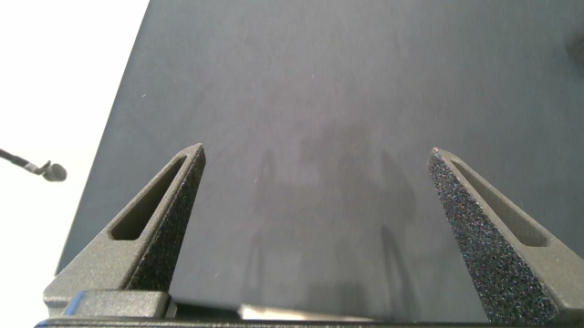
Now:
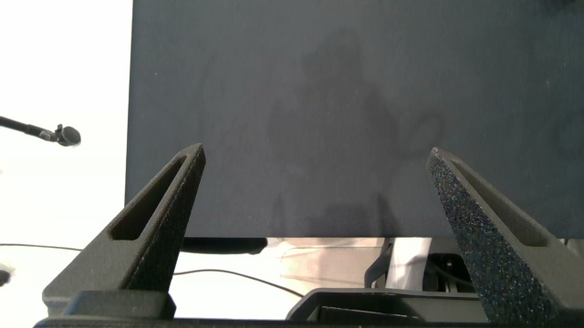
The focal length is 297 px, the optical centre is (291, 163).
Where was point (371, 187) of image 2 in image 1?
[378, 252]
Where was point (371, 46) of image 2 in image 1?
[385, 90]
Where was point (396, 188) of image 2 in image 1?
[409, 257]
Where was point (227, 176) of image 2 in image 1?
[200, 218]
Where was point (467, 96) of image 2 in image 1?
[496, 154]
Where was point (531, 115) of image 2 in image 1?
[577, 183]
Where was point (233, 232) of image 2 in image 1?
[192, 293]
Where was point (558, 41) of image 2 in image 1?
out of view
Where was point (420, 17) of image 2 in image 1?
[439, 68]
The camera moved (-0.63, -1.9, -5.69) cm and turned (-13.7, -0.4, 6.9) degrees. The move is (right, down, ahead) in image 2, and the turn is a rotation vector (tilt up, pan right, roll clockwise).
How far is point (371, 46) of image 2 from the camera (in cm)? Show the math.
Same point in image 1: (385, 90)
Lens distortion: small
Without the rotation = (385, 90) rotated by (13.7, 0.4, -6.9) degrees = (382, -4)
Shift in y = -4 - 46 = -50 px
Pixels from centre = -4 - 163 = -167 px
Depth = (focal length * move down - pixels from centre * move ahead) / shift = (297 * (-1.9) - (-167) * (-5.69)) / (-50) = (-564.3 - 950.23) / (-50) = -1514.53 / (-50) = 30.3 cm
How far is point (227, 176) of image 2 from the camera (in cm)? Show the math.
Same point in image 1: (200, 218)
Lens distortion: small
Without the rotation = (200, 218) rotated by (13.7, 0.4, -6.9) degrees = (207, 157)
Shift in x = 207 - 227 = -20 px
Pixels from centre = 207 - 291 = -84 px
Depth = (focal length * move right - pixels from centre * move ahead) / shift = (297 * (-0.63) - (-84) * (-5.69)) / (-20) = (-187.11 - 477.96) / (-20) = -665.07 / (-20) = 33.3 cm
